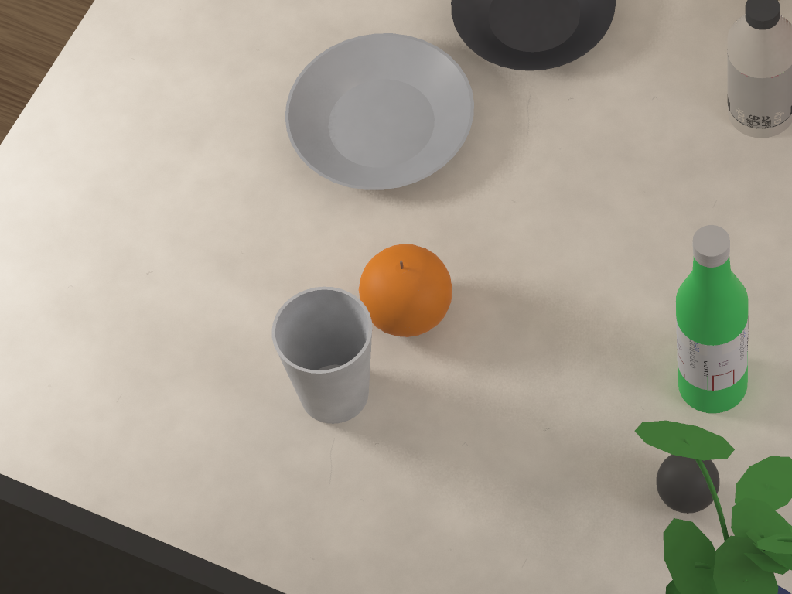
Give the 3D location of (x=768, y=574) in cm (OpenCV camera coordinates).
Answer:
(27.6, 20.6, 258.8)

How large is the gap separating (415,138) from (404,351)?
223 mm

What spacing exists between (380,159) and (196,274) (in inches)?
7.86

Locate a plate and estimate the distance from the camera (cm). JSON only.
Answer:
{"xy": [379, 111], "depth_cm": 318.5}

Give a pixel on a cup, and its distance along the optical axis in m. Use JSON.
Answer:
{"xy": [326, 351], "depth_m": 3.034}

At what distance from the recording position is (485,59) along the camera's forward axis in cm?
318.4

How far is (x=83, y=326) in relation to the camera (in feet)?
10.157

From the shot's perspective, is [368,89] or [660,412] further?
[368,89]

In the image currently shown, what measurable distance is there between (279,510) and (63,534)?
0.892 feet

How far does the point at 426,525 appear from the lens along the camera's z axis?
2964 millimetres

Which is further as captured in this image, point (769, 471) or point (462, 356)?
point (462, 356)

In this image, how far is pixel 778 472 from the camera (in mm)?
2725

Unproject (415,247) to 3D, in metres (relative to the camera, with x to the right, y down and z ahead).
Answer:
(0.017, -0.043, 3.033)

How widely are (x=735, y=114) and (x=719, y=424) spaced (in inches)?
12.08

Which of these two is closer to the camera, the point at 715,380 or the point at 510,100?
the point at 715,380

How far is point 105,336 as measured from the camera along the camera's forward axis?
10.134 ft

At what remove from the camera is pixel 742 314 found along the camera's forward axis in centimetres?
288.4

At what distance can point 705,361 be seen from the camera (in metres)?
2.923

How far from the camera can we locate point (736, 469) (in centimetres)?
296.7
